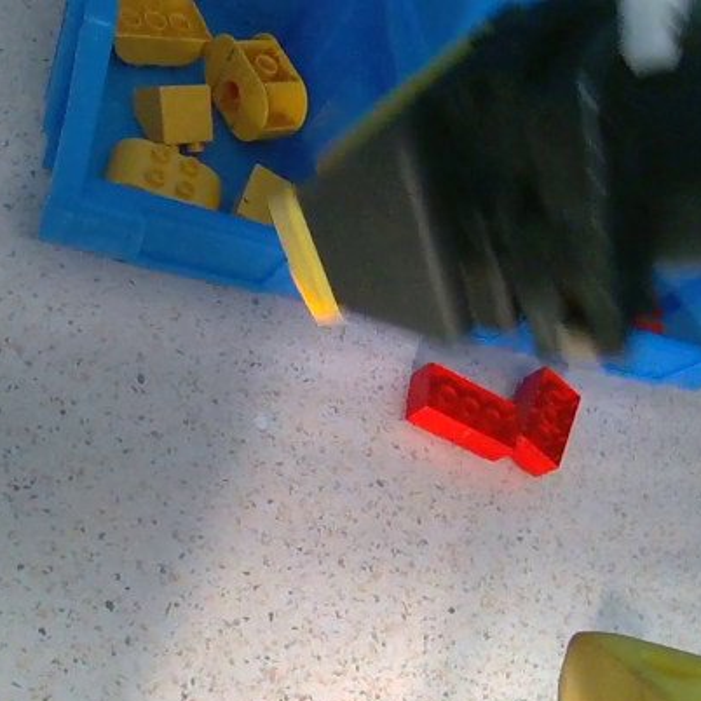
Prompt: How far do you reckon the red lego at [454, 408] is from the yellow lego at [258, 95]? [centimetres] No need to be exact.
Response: The distance is about 20 cm.

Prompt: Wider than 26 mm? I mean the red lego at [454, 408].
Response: yes

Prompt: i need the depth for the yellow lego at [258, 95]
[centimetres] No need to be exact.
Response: Around 37 cm.

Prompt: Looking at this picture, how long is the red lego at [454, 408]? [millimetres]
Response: I'd say 67 mm.

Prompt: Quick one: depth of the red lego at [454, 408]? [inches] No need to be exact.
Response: The red lego at [454, 408] sits about 15 in away.

